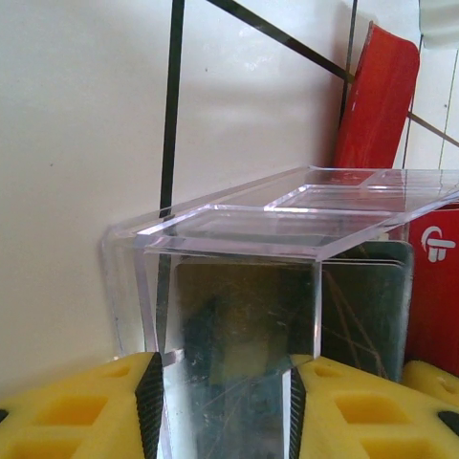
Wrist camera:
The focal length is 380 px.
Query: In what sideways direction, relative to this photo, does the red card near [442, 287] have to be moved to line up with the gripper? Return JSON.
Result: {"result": "left"}
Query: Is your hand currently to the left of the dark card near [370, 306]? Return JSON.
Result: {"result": true}
